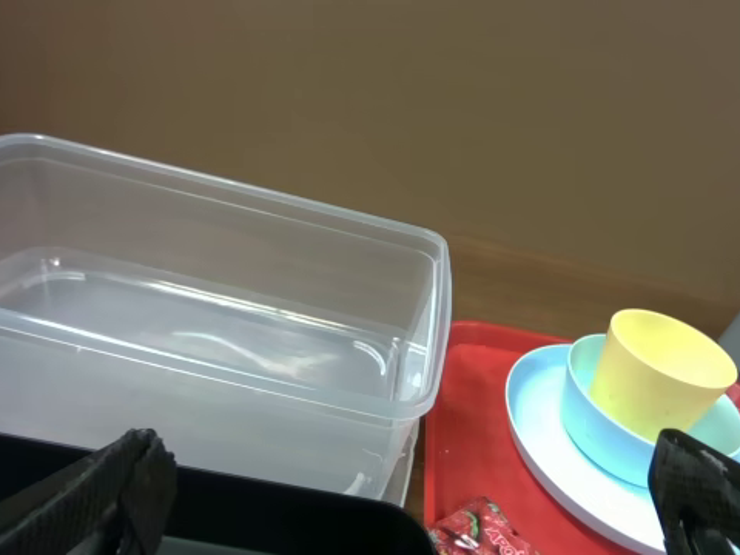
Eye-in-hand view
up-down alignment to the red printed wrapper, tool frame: down: 168 millimeters
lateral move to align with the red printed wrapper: right: 34 millimeters
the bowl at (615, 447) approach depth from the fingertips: 165 millimeters
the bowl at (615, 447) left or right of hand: right
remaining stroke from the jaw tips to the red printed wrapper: 109 millimeters
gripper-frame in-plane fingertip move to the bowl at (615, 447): right: 128 millimeters / down: 162 millimeters
